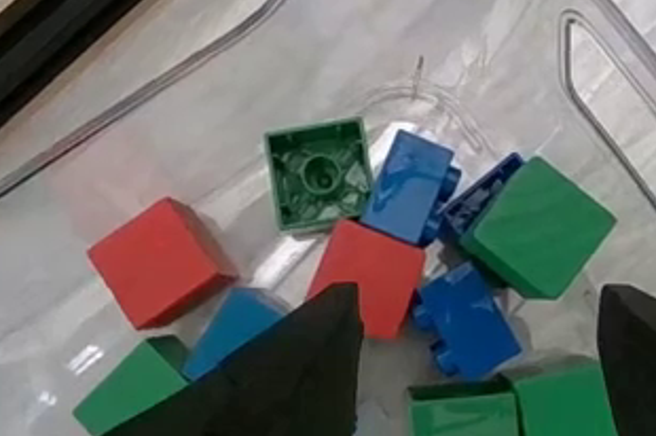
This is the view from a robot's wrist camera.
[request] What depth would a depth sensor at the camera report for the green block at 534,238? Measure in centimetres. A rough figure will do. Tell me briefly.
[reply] Somewhere near 19 centimetres.
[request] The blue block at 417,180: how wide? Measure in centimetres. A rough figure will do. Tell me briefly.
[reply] Looks like 2 centimetres.
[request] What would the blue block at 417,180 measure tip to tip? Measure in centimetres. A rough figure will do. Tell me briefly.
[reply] I'd put the blue block at 417,180 at 3 centimetres.
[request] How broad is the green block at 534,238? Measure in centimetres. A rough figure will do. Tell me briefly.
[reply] It measures about 3 centimetres.
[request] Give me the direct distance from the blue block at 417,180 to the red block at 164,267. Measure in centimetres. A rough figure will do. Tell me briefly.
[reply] Roughly 8 centimetres in a straight line.
